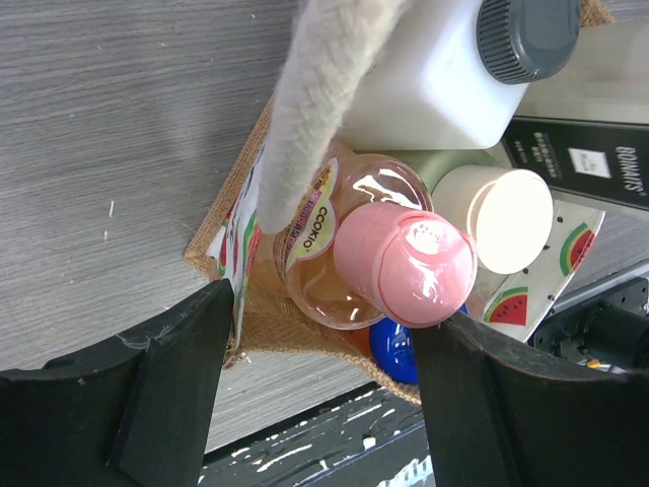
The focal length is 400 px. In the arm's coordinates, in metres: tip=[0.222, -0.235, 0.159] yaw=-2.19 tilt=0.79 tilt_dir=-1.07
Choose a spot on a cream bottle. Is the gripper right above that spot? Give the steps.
Cream bottle: pixel (502, 217)
Going straight down, the gripper lands at: (318, 290)
Error right in the image ≈ 0.082 m
Error up in the image ≈ 0.026 m
Image right, in the arm's axes = (cos(yaw), sin(yaw)) = (cos(-2.19), sin(-2.19)) = (-0.580, -0.814)
Image up, in the arm's axes = (-sin(yaw), cos(yaw)) = (0.814, -0.580)
Move = error right × image right + error up × image up = 0.082 × (-0.580, -0.814) + 0.026 × (0.814, -0.580) = (-0.026, -0.082) m
New position = tip + move = (0.222, -0.235) + (-0.026, -0.082) = (0.196, -0.317) m
Distance to move = √((-0.026)² + (-0.082)²) = 0.086 m
Lined up (within 0.02 m)? 0.086 ≥ 0.02, so no
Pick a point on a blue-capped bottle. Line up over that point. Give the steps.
Blue-capped bottle: pixel (390, 350)
Going straight down, the gripper lands at: (318, 290)
Error right in the image ≈ 0.043 m
Error up in the image ≈ -0.038 m
Image right, in the arm's axes = (cos(yaw), sin(yaw)) = (cos(-2.19), sin(-2.19)) = (-0.580, -0.814)
Image up, in the arm's axes = (-sin(yaw), cos(yaw)) = (0.814, -0.580)
Move = error right × image right + error up × image up = 0.043 × (-0.580, -0.814) + (-0.038) × (0.814, -0.580) = (-0.056, -0.013) m
New position = tip + move = (0.222, -0.235) + (-0.056, -0.013) = (0.166, -0.248) m
Distance to move = √((-0.056)² + (-0.013)²) = 0.057 m
Lined up already (within 0.02 m)? 0.057 ≥ 0.02, so no
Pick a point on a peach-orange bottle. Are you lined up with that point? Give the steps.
Peach-orange bottle: pixel (325, 233)
Going straight down, the gripper lands at: (318, 290)
Error right in the image ≈ -0.005 m
Error up in the image ≈ 0.024 m
Image right, in the arm's axes = (cos(yaw), sin(yaw)) = (cos(-2.19), sin(-2.19)) = (-0.580, -0.814)
Image up, in the arm's axes = (-sin(yaw), cos(yaw)) = (0.814, -0.580)
Move = error right × image right + error up × image up = -0.005 × (-0.580, -0.814) + 0.024 × (0.814, -0.580) = (0.022, -0.010) m
New position = tip + move = (0.222, -0.235) + (0.022, -0.010) = (0.244, -0.245) m
Distance to move = √(0.022² + (-0.010)²) = 0.024 m
Lined up (within 0.02 m)? 0.024 ≥ 0.02, so no
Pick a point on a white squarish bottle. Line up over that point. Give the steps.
White squarish bottle: pixel (426, 80)
Going straight down, the gripper lands at: (318, 290)
Error right in the image ≈ 0.033 m
Error up in the image ≈ 0.075 m
Image right, in the arm's axes = (cos(yaw), sin(yaw)) = (cos(-2.19), sin(-2.19)) = (-0.580, -0.814)
Image up, in the arm's axes = (-sin(yaw), cos(yaw)) = (0.814, -0.580)
Move = error right × image right + error up × image up = 0.033 × (-0.580, -0.814) + 0.075 × (0.814, -0.580) = (0.042, -0.070) m
New position = tip + move = (0.222, -0.235) + (0.042, -0.070) = (0.264, -0.305) m
Distance to move = √(0.042² + (-0.070)²) = 0.082 m
Lined up already (within 0.02 m)? 0.082 ≥ 0.02, so no
